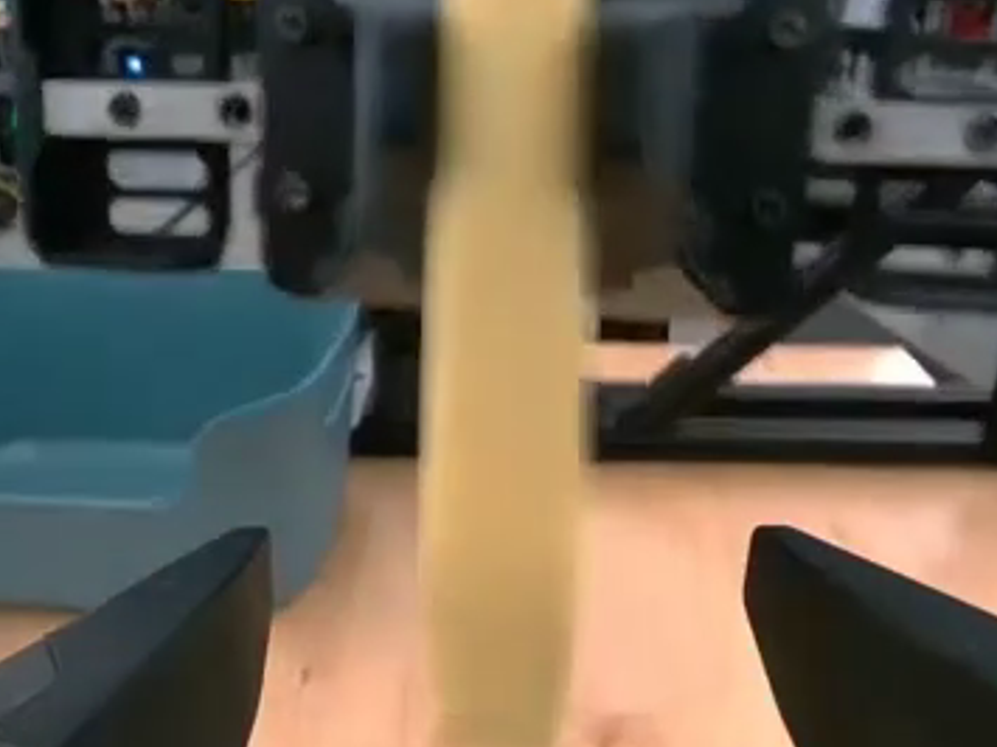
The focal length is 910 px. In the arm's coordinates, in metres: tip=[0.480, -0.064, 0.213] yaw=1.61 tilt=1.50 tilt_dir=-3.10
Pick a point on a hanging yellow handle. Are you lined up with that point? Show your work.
Hanging yellow handle: pixel (501, 473)
Going straight down, the gripper lands at: (512, 583)
Offset right in the picture ≈ -0.001 m
Offset up in the picture ≈ -0.002 m
Picture right, in the arm's axes = (cos(yaw), sin(yaw)) = (cos(1.61), sin(1.61)) = (-0.039, 0.999)
Picture up, in the arm's axes = (-sin(yaw), cos(yaw)) = (-0.999, -0.039)
Move = offset right * picture right + offset up * picture up = -0.001 * (-0.039, 0.999) + (-0.002) * (-0.999, -0.039) = (0.002, -0.001) m
Target = tip + move = (0.480, -0.064) + (0.002, -0.001) = (0.482, -0.065) m
Distance to move = sqrt(0.002^2 + (-0.001)^2) = 0.002 m
Lined up (within 0.02 m)? 0.002 < 0.02, so yes
